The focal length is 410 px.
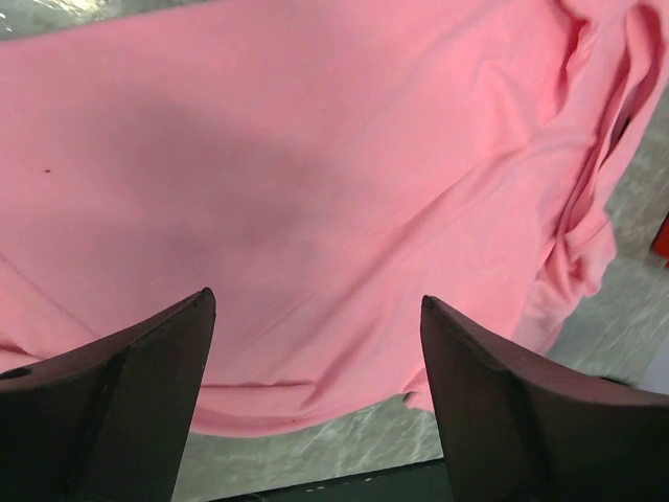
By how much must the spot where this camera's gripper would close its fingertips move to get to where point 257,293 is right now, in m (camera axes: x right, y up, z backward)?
(-0.038, -0.005, -0.090)

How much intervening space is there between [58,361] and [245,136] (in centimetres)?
14.4

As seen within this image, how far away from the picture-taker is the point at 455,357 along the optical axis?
0.107 meters

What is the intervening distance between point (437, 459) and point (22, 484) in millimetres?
428

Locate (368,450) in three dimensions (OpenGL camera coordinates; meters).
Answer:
(0.031, -0.170, -0.353)

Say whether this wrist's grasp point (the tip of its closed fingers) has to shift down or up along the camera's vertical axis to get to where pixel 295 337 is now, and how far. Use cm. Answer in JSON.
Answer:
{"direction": "down", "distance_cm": 3.6}

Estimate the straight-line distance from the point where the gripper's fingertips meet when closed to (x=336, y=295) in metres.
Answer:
0.121

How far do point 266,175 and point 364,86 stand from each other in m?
0.074

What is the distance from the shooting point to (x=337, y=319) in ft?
0.914

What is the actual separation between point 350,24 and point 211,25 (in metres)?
0.071

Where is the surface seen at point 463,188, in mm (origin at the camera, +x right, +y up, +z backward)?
(93, 46, -291)

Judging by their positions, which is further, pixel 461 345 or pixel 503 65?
pixel 503 65

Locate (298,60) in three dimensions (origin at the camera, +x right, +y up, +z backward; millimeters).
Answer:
(-17, 96, -202)

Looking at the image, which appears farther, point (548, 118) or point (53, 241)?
point (548, 118)

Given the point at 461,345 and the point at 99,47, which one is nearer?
the point at 461,345

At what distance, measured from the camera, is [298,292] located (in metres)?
0.254

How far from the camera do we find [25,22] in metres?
0.148

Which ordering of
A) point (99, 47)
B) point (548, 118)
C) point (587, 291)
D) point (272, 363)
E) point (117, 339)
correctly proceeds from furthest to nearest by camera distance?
point (587, 291) > point (548, 118) > point (272, 363) > point (99, 47) > point (117, 339)

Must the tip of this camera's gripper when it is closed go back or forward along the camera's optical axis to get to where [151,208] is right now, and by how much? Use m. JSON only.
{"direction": "forward", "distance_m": 0.044}

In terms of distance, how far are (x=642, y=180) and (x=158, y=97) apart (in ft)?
1.527

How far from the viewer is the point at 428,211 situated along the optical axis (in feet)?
0.930

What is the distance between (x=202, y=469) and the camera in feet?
0.884

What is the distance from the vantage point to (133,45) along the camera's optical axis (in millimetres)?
167

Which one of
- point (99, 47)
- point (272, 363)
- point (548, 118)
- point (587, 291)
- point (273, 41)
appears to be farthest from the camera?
point (587, 291)

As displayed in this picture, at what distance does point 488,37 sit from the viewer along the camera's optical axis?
0.254 metres

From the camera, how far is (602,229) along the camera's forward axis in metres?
0.368

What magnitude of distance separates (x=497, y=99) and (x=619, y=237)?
272 mm
